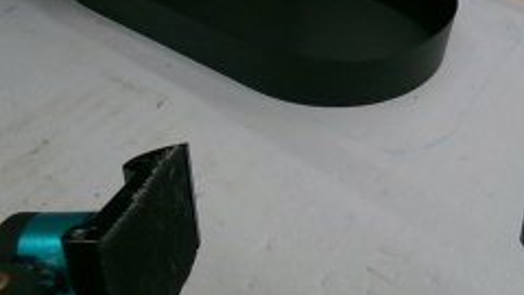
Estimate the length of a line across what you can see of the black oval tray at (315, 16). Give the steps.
Physical size ≈ 21.0 cm
Edges: (116, 20), (450, 20)
Size in pixels = 450 - 116 = 334 px
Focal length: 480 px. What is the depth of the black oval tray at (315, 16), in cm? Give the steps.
Depth = focal length · physical size / size in pixels = 480 · 21.0 / 334 = 30.2 cm
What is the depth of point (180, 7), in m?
0.321
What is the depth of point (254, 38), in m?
0.300
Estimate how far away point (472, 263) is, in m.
0.195
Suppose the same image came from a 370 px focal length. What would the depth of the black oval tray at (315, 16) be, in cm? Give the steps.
Depth = focal length · physical size / size in pixels = 370 · 21.0 / 334 = 23.3 cm
